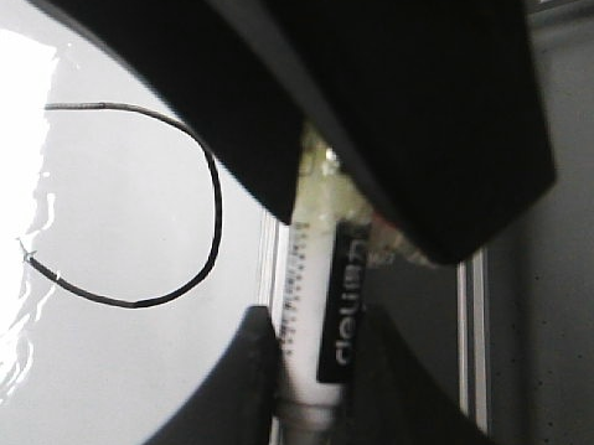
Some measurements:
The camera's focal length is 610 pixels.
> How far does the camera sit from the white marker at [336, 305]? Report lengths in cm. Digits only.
10.9
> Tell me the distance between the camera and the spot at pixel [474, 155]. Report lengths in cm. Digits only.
7.6
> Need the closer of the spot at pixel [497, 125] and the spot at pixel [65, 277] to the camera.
spot at pixel [497, 125]
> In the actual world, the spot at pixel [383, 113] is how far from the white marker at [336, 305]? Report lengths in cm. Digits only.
4.8
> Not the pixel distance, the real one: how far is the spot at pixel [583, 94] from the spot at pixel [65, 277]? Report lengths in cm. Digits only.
105.9
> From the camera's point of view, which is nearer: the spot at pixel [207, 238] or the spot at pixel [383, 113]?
spot at pixel [383, 113]
